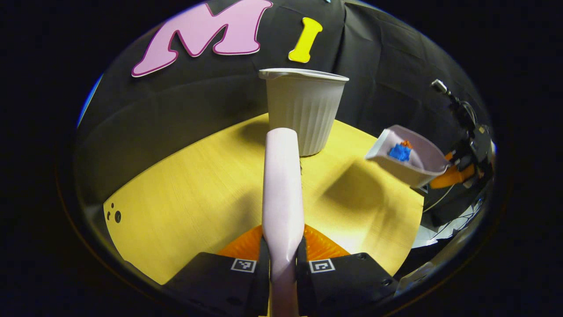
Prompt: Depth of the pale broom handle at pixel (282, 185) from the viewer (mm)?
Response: 124 millimetres or so.

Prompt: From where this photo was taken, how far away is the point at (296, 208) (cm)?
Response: Estimated at 11.4 centimetres.

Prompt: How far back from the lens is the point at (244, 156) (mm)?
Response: It's 386 millimetres away.

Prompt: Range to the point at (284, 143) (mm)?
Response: It's 150 millimetres away.

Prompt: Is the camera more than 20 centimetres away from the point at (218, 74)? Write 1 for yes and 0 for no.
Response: 1

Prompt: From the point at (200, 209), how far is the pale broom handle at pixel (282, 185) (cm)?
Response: 23.7 centimetres

